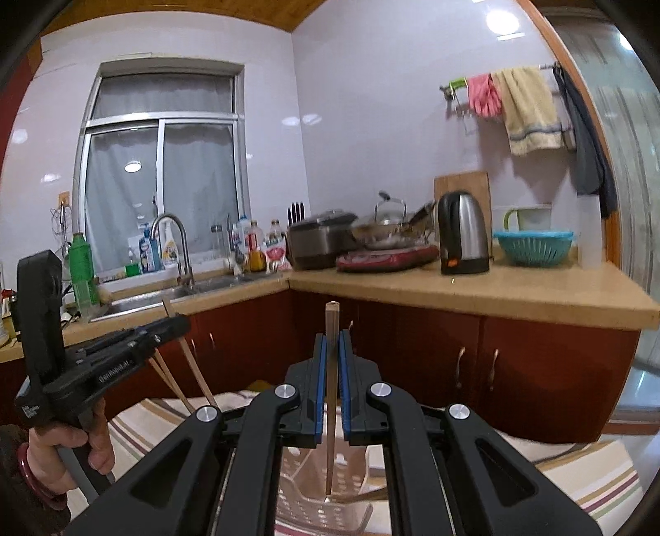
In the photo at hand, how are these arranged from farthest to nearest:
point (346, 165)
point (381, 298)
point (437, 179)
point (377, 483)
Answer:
point (346, 165)
point (437, 179)
point (381, 298)
point (377, 483)

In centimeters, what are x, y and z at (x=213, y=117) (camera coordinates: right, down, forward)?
(-78.7, -107.2, 130.5)

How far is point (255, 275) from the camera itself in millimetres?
1155

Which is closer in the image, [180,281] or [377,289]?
[377,289]

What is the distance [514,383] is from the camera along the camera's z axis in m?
0.391

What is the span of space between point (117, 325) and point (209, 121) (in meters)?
1.412

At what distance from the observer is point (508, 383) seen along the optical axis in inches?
15.79

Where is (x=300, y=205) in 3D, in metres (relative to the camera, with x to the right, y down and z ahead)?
(-0.165, -0.385, 1.305)

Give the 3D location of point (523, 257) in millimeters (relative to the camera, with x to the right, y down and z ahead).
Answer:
(563, -61, 588)

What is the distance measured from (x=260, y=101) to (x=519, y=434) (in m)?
2.100

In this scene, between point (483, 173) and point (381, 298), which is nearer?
point (381, 298)

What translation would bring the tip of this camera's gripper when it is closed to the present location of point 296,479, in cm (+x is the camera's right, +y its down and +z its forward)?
(-3.2, 13.9, 3.8)

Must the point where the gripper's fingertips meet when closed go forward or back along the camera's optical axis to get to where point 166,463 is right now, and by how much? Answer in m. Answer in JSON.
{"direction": "back", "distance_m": 0.086}

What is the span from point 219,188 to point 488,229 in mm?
1518

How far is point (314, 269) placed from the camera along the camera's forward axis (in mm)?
1070

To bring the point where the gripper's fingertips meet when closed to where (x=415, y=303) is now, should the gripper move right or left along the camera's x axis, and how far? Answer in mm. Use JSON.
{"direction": "right", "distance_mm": 188}

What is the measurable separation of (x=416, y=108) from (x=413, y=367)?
43.65 inches

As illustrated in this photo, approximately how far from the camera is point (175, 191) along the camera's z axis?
4.143 feet

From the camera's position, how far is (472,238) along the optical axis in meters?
0.585

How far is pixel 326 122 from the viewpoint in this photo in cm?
142.4

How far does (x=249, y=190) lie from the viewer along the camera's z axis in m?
1.423

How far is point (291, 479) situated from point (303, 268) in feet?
3.196

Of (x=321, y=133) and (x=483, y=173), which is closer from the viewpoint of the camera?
(x=483, y=173)

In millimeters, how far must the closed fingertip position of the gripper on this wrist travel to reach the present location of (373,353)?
603

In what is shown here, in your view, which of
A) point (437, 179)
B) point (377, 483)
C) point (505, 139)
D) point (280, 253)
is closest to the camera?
point (377, 483)

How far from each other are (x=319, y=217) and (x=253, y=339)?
562 mm

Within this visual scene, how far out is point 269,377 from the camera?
91.9cm
